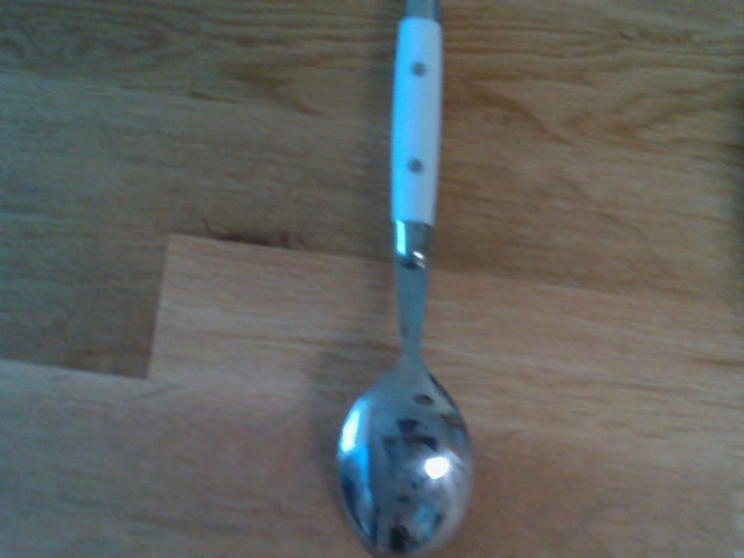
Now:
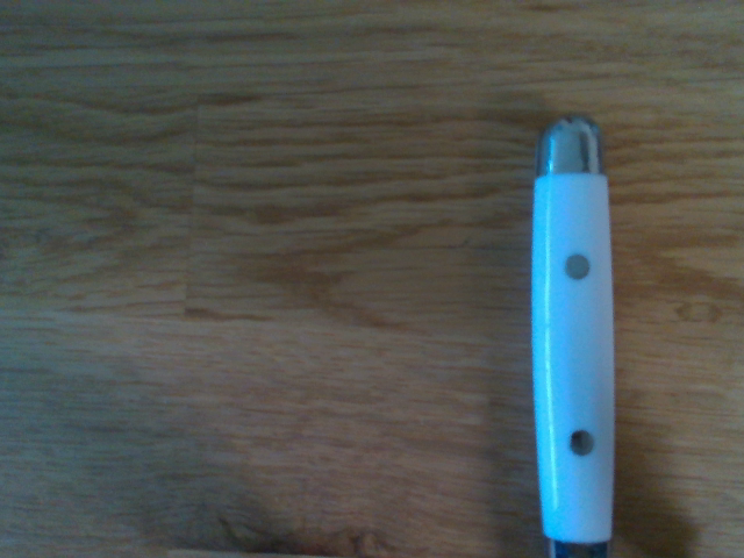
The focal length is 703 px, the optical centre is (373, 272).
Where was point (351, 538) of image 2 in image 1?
[282, 237]
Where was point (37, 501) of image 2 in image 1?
[91, 198]
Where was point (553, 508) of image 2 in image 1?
[395, 206]
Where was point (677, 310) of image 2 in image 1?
[484, 117]
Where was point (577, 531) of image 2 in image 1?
[410, 215]
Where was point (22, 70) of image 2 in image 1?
out of view
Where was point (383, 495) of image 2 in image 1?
[301, 210]
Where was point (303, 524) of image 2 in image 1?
[252, 223]
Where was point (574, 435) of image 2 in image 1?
[410, 161]
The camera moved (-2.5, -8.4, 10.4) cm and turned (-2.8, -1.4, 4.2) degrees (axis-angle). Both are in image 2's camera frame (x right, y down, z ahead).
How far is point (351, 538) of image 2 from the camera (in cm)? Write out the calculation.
Same point in image 1: (282, 237)
Lens distortion: small
Without the rotation = (282, 237) rotated by (2.8, 1.4, -4.2) degrees = (296, 209)
Parallax in y = 209 − 538 = -329 px
Pixels from centre = 209 − 272 = -63 px
Depth = (focal length × move down − pixels from centre × move ahead) / parallax = (703 × (-8.4) − (-63) × 10.4) / (-329) = (-5905.2 − (-655.2)) / (-329) = -5250 / (-329) = 16.0 cm
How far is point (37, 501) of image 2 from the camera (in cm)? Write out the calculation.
Same point in image 1: (91, 198)
Lens distortion: small
Without the rotation = (91, 198) rotated by (2.8, 1.4, -4.2) degrees = (103, 184)
Parallax in y = 184 − 501 = -317 px
Pixels from centre = 184 − 272 = -88 px
Depth = (focal length × move down − pixels from centre × move ahead) / parallax = (703 × (-8.4) − (-88) × 10.4) / (-317) = (-5905.2 − (-915.2)) / (-317) = -4990 / (-317) = 15.7 cm
